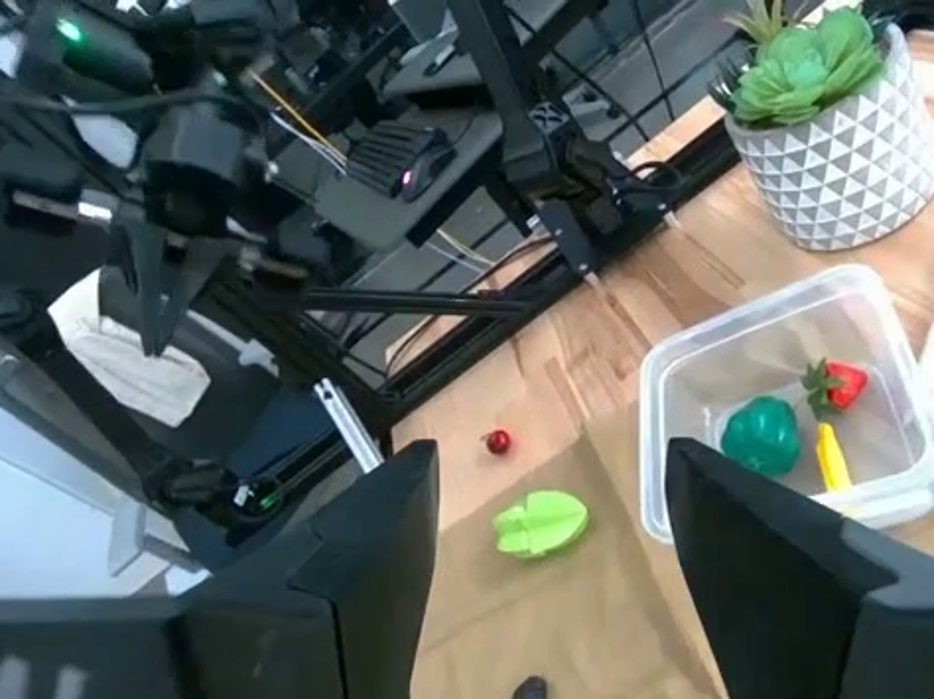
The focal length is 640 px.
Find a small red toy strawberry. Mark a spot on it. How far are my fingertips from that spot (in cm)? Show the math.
Where the fingertips would meet: at (563, 465), depth ≈ 10.9 cm
Small red toy strawberry: at (836, 381), depth ≈ 41.2 cm
Ahead = object depth - fingertip depth = 41.2 - 10.9 = 30.3 cm
Right of the fingertips ≈ 20.6 cm
Down from the fingertips ≈ -0.3 cm
Total distance = √(ahead² + right² + down²) = √(30.3² + 20.6² + (-0.3)²) = 36.6 cm
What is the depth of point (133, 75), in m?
0.390
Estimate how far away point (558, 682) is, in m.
0.433
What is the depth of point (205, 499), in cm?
81.7
